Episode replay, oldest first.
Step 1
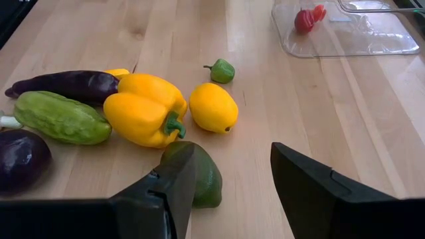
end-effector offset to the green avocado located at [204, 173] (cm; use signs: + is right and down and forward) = (-1.6, 5.9, 7.1)
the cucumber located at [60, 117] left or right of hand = left
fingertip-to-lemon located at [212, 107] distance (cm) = 13.7
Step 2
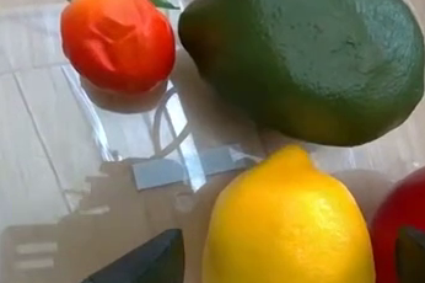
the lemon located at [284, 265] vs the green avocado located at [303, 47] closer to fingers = lemon
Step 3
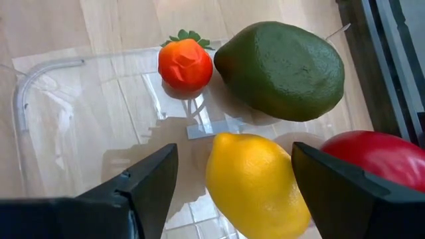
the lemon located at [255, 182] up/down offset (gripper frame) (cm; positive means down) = 0.7
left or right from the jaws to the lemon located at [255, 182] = right
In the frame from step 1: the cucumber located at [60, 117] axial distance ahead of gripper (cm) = 12.1
